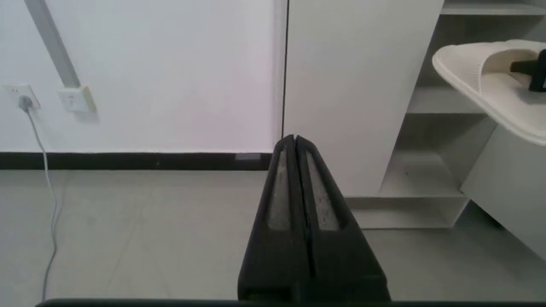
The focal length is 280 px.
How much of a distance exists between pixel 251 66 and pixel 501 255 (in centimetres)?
69.9

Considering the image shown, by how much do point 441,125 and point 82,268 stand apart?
844mm

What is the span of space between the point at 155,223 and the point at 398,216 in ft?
1.89

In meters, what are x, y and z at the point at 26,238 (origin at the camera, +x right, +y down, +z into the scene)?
(-0.539, 0.178, 0.596)

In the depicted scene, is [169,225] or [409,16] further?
[169,225]

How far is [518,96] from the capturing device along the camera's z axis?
10.40 inches

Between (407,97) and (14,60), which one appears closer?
(407,97)

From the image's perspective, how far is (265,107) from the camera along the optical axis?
2.169ft

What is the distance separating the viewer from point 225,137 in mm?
704

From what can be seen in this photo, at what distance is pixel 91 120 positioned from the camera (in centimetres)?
66.3

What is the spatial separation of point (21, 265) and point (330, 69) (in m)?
0.71

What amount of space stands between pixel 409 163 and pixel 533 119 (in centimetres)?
42.0

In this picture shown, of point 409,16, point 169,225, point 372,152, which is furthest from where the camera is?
point 169,225

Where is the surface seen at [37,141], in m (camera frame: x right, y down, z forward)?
(-0.593, -0.039, 0.687)

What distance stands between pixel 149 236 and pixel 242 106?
14.27 inches

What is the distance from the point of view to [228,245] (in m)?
0.60

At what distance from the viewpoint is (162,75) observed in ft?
2.00

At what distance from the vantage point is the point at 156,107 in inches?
25.57

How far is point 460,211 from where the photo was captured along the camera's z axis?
2.000 feet

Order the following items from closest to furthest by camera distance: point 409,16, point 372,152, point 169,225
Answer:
1. point 409,16
2. point 372,152
3. point 169,225

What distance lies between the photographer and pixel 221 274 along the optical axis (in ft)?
1.81

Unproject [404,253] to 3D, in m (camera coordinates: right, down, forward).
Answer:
(0.293, 0.212, 0.603)

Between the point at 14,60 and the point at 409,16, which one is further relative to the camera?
the point at 14,60
